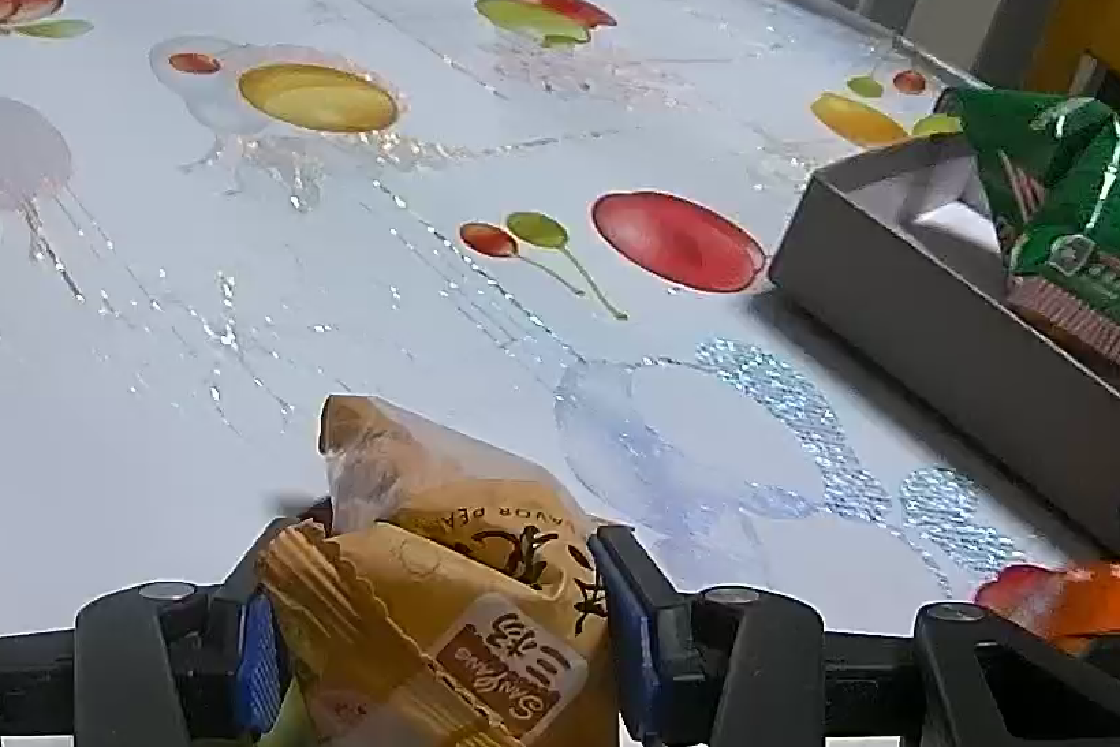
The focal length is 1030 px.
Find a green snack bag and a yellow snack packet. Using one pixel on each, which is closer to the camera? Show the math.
Green snack bag: at (1104, 254), depth ≈ 27.8 cm
Yellow snack packet: at (444, 631), depth ≈ 11.8 cm
Compare the depths: 11.8 < 27.8
Answer: yellow snack packet
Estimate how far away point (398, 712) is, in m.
0.116
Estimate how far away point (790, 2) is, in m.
0.552
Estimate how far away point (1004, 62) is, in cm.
311.9
